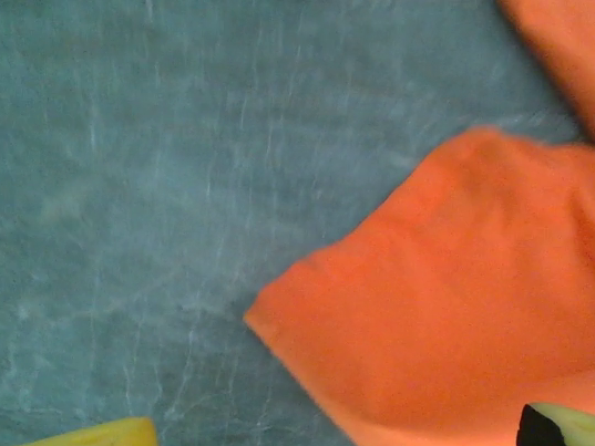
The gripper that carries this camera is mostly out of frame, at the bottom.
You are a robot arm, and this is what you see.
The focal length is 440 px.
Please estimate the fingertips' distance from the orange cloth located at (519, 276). 5.4 in
